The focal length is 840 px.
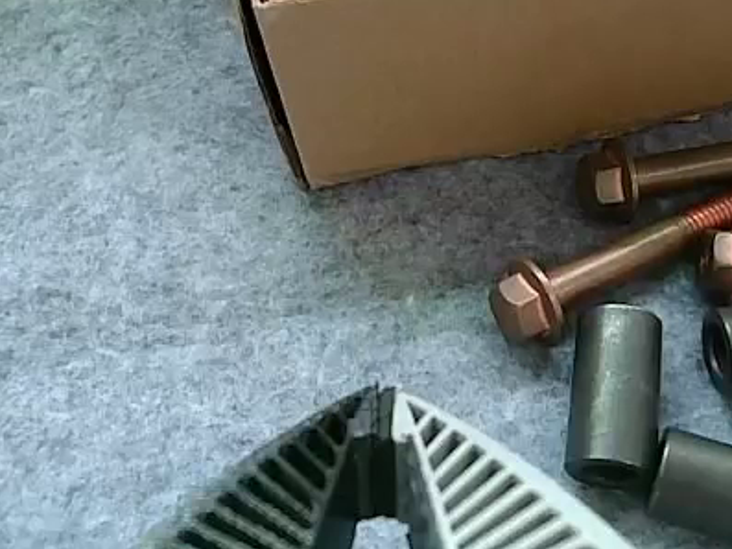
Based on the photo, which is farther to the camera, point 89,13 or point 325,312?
point 89,13

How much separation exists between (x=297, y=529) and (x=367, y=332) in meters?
0.086

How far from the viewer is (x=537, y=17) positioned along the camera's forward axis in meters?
0.160

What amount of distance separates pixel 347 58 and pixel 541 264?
62mm

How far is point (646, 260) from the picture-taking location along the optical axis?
0.175 metres

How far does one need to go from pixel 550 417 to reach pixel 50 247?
0.397 feet

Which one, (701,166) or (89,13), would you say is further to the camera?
(89,13)

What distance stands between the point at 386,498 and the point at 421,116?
0.090m

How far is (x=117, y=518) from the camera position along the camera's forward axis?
0.166 metres

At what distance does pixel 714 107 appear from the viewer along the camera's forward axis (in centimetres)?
19.6

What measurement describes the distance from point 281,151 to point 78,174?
5.0 centimetres

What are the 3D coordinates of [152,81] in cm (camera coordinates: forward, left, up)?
(22.4, 5.6, 5.1)

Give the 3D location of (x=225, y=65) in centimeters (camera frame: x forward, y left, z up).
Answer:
(22.5, 3.7, 5.6)

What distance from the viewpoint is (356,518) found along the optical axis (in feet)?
0.385

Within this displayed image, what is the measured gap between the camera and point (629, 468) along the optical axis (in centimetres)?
14.9

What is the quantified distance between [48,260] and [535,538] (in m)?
0.145

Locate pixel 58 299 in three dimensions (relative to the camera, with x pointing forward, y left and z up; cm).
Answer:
(19.3, 6.9, -0.6)

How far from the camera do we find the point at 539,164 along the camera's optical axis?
0.650ft

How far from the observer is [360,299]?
18.5cm

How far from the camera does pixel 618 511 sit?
0.156 meters
